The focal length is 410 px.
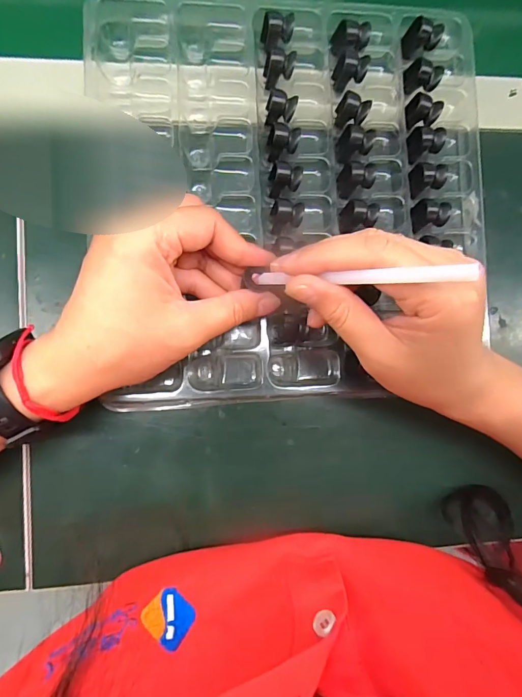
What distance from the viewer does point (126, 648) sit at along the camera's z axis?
0.18 m

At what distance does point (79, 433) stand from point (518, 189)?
366mm

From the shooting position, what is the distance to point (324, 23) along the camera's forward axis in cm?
26.5

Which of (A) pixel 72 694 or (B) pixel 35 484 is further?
(B) pixel 35 484

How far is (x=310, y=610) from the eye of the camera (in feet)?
0.67

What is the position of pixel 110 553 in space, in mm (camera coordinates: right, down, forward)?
(-96, 130, 259)

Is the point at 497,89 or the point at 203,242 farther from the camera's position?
the point at 497,89

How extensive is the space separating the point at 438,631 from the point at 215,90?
13.16 inches

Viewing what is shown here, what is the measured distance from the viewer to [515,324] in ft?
0.99

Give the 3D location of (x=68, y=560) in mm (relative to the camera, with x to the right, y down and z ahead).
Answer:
(-122, 134, 258)

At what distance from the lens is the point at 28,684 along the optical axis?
0.18m

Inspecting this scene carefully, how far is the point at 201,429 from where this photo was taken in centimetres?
27.2

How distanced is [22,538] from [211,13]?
35.3 centimetres

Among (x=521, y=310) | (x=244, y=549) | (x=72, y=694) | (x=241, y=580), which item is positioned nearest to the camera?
(x=72, y=694)

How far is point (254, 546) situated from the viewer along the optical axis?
0.835 ft

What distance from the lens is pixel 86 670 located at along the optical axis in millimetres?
173

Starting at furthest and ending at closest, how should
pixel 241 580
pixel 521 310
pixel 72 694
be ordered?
1. pixel 521 310
2. pixel 241 580
3. pixel 72 694

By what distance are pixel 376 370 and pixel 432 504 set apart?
0.461 feet

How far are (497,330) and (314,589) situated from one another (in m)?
0.22

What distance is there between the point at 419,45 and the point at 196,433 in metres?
0.30

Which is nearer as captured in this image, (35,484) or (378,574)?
(378,574)

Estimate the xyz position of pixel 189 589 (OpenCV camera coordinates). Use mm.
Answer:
(-38, 128, 216)

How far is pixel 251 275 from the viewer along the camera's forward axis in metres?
0.23
